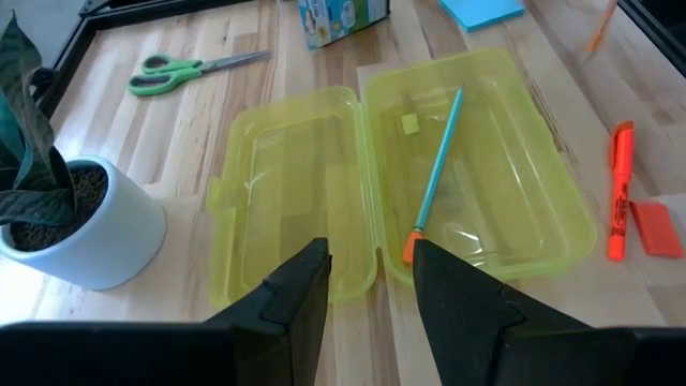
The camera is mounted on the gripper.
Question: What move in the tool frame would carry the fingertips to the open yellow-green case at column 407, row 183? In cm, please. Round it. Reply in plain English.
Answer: In the gripper's frame, the offset from the fingertips to the open yellow-green case at column 407, row 183 is 5 cm right, 4 cm down and 21 cm forward.

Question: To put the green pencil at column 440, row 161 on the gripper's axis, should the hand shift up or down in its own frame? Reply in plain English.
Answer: For pointing at the green pencil at column 440, row 161, the required vertical shift in the gripper's frame is down.

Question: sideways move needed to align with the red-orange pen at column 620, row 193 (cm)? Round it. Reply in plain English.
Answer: The lateral move that lines the hand up with the red-orange pen at column 620, row 193 is 21 cm right.

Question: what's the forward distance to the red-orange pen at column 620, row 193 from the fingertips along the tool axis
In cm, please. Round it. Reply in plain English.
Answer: The approach depth from the fingertips to the red-orange pen at column 620, row 193 is about 16 cm.

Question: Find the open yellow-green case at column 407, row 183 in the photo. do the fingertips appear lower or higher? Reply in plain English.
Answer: In the photo, the fingertips appear lower than the open yellow-green case at column 407, row 183.

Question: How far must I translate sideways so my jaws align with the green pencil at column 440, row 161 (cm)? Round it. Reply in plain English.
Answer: Taken left-right from the claw, the green pencil at column 440, row 161 is located 7 cm right.

